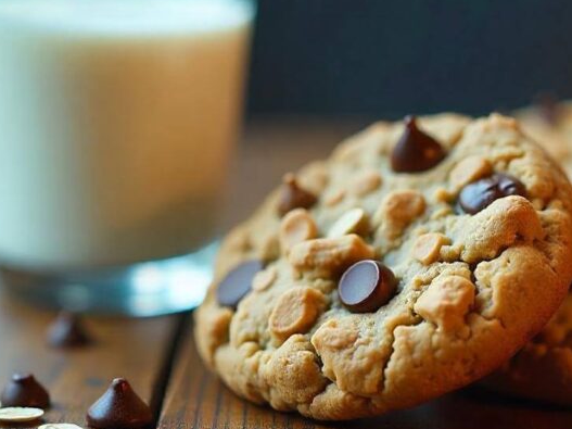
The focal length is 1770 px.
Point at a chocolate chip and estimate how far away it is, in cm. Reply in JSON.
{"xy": [488, 191], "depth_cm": 37.9}
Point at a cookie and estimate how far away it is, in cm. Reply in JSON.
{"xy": [392, 268], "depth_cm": 37.8}
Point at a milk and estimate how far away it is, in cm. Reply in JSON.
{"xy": [98, 116], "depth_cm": 44.1}
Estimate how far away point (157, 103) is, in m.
0.445
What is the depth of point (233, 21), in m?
0.456
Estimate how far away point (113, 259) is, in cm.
45.6
